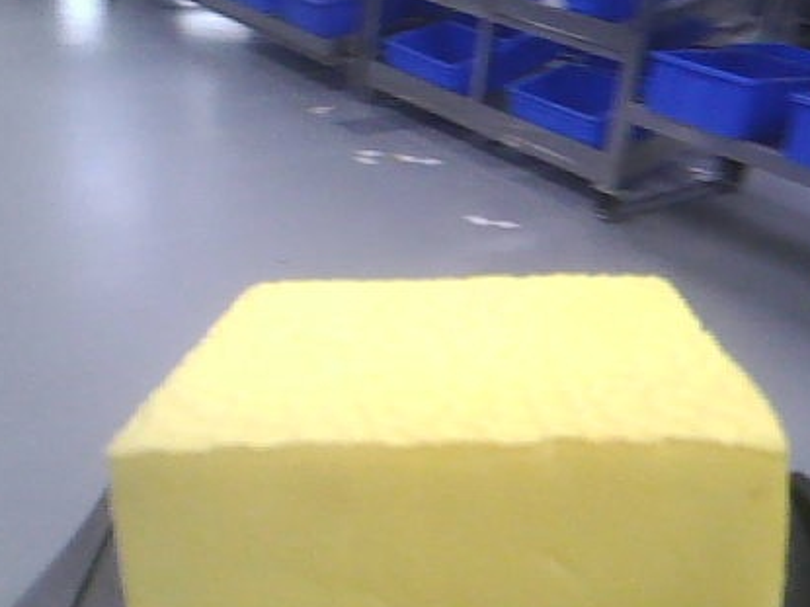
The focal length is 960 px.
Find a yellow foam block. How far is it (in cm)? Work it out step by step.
Position in the image: (451, 529)
Edges: (116, 526), (787, 526)
Span in the image = 787 - 116 = 671 px
True span ≈ 5.7 cm
Distance from the camera = focal length × true span / span in the image = 960 × 5.7 / 671 = 8.2 cm
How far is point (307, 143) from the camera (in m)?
3.180
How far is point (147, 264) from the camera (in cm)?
230.0
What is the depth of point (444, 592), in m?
0.081
